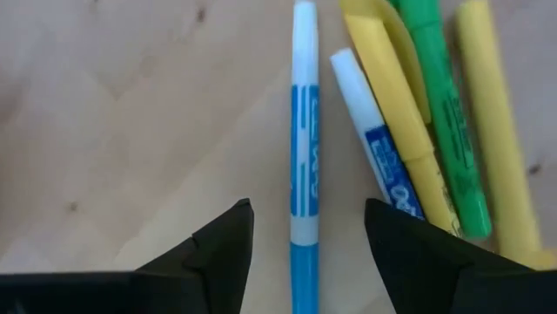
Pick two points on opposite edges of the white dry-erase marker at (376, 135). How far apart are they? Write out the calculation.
Physical size ≈ 1.0 cm
Opposite edges: (362, 142), (388, 131)
Size in the image = sqrt((388 - 362)^2 + (142 - 131)^2) = 28 px
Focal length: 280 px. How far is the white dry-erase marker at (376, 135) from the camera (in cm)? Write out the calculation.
Depth = focal length * physical size / size in the image = 280 * 1.0 / 28 = 10.0 cm
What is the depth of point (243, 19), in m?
0.113
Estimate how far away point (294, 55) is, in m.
0.110
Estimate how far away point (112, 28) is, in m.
0.124
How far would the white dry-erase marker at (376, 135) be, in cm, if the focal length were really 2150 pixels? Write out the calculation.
Depth = focal length * physical size / size in the image = 2150 * 1.0 / 28 = 76.8 cm
